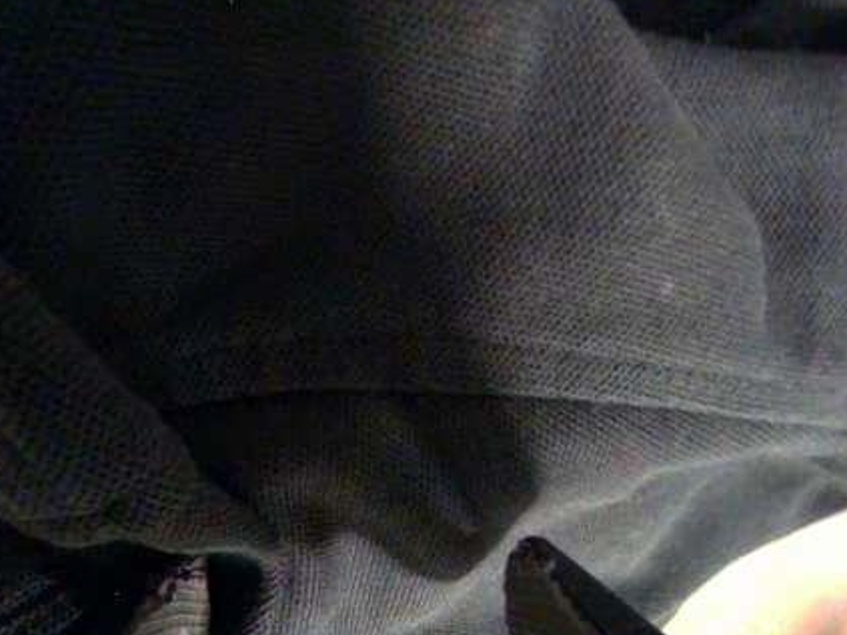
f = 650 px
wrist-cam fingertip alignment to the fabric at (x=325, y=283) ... left: 0.2 in, up: 1.5 in
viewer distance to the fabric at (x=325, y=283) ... 3.7 in
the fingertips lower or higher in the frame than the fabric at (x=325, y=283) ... lower
